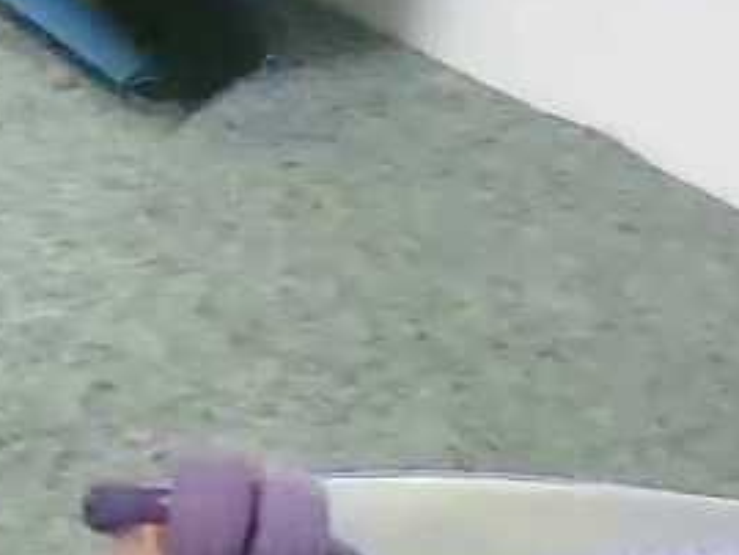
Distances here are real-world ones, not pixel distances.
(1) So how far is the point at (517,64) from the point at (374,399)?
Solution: about 0.238 m
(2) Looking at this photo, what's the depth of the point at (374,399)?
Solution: about 0.373 m
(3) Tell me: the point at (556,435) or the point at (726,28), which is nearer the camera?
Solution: the point at (556,435)
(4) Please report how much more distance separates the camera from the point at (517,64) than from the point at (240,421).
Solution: about 0.209 m
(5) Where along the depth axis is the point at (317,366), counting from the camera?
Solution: about 0.382 m
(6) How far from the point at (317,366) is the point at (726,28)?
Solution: about 0.224 m
